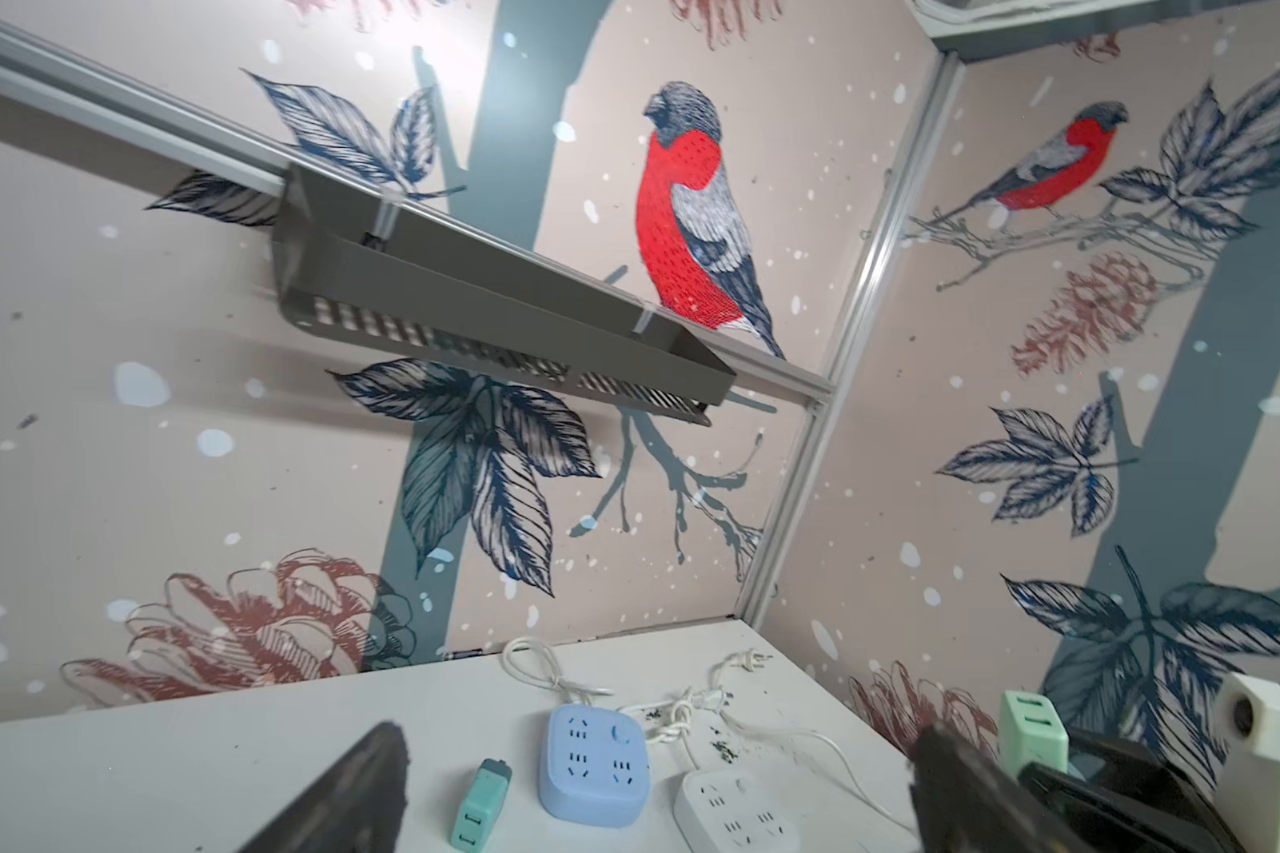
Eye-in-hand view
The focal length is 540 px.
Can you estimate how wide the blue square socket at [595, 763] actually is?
around 10 cm
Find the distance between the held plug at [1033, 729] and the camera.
around 30 cm
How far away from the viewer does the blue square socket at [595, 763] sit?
around 50 cm
